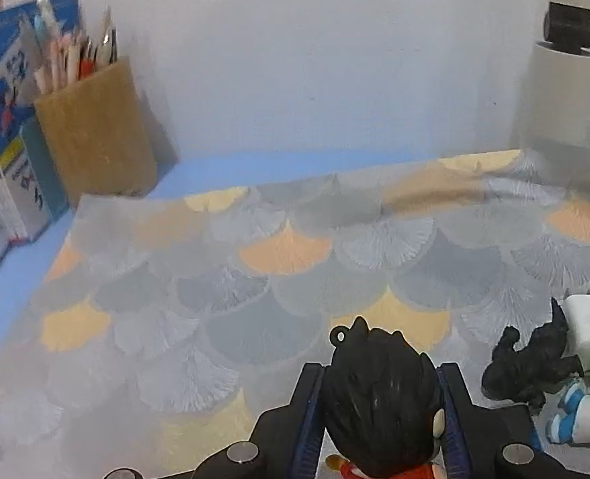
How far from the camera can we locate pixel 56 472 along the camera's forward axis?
14.1cm

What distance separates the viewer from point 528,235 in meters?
0.19

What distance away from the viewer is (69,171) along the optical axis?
301mm

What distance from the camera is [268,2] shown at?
28.7 cm

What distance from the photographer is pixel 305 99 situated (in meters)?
0.33

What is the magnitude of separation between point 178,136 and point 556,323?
343 millimetres

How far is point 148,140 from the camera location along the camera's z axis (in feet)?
1.11

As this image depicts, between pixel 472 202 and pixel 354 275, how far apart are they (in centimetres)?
8.0

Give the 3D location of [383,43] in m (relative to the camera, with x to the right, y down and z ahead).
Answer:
(0.061, -0.151, 0.285)

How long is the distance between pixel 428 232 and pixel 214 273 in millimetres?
120

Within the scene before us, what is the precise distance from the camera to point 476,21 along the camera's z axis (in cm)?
25.5

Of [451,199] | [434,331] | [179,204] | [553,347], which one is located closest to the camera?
[553,347]

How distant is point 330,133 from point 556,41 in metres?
0.19

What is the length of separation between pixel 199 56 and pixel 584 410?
35.9cm

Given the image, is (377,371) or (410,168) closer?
(377,371)

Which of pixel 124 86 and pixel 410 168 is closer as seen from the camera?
pixel 410 168

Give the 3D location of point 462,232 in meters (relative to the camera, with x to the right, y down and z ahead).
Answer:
(0.088, -0.004, 0.205)

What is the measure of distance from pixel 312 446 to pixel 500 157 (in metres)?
0.20

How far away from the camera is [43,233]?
0.32 meters

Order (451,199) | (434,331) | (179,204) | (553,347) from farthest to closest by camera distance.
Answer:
(179,204) → (451,199) → (434,331) → (553,347)

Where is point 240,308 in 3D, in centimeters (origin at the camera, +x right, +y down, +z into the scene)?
(-2.8, 3.4, 20.4)

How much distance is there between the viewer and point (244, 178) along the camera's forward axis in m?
0.33

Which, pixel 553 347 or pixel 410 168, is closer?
pixel 553 347
